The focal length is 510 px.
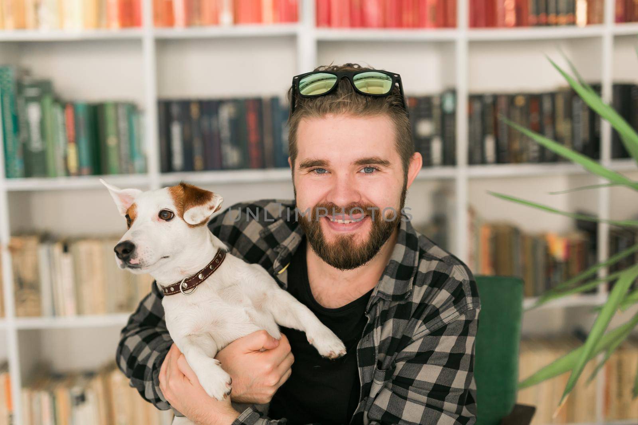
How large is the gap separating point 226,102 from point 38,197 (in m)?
0.99

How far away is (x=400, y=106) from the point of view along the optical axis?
1.20 m

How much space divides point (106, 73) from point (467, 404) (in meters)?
2.01

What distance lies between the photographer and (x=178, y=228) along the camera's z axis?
3.39ft

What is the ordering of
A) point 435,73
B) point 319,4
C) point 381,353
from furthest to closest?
point 435,73, point 319,4, point 381,353

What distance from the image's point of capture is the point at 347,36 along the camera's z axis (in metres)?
2.03

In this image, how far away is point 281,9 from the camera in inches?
80.7

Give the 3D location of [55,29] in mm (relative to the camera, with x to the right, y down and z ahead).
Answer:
(-1027, -713, 1990)

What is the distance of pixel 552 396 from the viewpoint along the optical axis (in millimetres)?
2256

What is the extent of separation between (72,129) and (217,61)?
2.29 feet

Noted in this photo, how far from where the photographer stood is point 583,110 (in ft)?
7.04

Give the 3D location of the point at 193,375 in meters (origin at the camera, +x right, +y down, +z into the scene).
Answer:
(-0.25, 0.32, 1.01)

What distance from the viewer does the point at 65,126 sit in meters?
2.01

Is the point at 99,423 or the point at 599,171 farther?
the point at 99,423

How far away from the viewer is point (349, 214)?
1158 mm

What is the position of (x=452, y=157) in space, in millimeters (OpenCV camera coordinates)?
(568, -233, 2174)

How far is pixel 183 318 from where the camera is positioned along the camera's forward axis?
1052 mm

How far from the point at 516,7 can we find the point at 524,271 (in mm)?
1125

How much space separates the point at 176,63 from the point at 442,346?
1.79 meters

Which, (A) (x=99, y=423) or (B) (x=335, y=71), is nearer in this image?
(B) (x=335, y=71)

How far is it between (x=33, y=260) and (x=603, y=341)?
200 centimetres

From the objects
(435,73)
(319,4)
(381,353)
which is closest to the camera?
(381,353)

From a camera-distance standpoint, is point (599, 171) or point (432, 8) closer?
point (599, 171)
